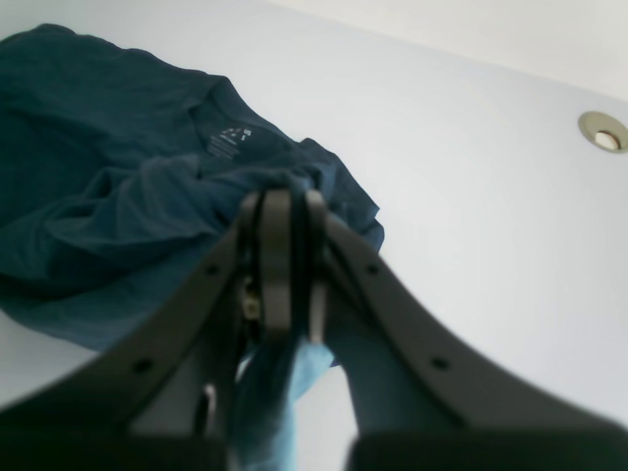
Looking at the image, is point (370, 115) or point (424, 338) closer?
point (424, 338)

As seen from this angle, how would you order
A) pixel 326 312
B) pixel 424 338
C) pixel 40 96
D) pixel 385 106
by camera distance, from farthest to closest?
pixel 385 106 > pixel 40 96 > pixel 326 312 > pixel 424 338

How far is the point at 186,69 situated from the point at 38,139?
0.170m

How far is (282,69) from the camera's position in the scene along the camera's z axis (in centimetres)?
42.4

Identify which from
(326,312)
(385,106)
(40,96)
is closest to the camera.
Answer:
(326,312)

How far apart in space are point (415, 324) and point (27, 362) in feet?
0.947

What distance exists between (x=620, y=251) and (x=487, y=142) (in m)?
0.174

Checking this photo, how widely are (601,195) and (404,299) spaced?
1.511 ft

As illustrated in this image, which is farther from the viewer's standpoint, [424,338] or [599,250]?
[599,250]

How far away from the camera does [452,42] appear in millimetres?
491

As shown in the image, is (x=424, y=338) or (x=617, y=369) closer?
(x=424, y=338)

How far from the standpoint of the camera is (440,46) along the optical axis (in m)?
0.495

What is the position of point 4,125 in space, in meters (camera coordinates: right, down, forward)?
(-0.270, -0.096, 0.296)

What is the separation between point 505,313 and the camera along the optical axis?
32.6cm

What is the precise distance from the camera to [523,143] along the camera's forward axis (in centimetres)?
43.5

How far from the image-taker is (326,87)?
1.385ft

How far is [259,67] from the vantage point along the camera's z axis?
16.47 inches

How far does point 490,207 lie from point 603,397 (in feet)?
0.617

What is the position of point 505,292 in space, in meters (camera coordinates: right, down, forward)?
(0.174, 0.052, 0.337)

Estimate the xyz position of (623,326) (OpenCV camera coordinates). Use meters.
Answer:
(0.283, 0.083, 0.342)

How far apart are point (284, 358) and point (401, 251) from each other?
0.251m

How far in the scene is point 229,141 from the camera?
1.171 ft

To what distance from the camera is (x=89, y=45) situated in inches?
14.44
